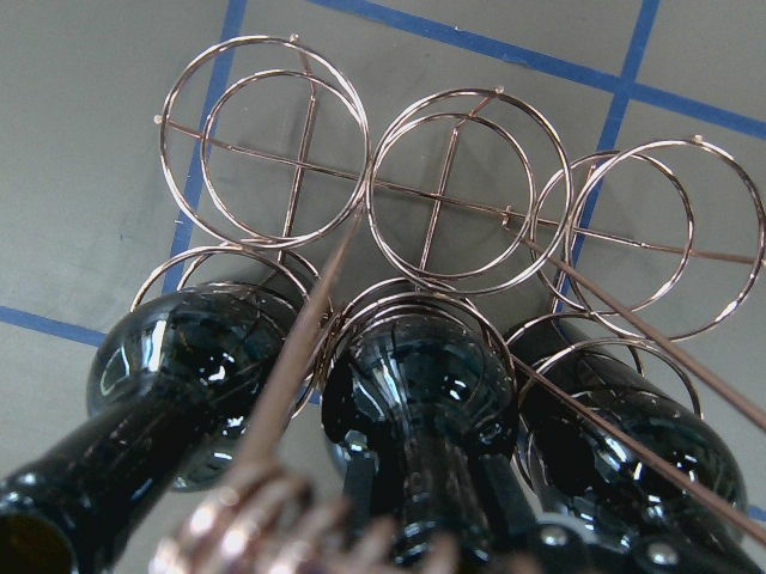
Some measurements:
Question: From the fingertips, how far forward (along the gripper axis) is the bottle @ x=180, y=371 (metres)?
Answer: ~0.014 metres

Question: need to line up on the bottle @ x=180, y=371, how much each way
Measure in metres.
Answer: 0.076 metres to the left, 0.032 metres up

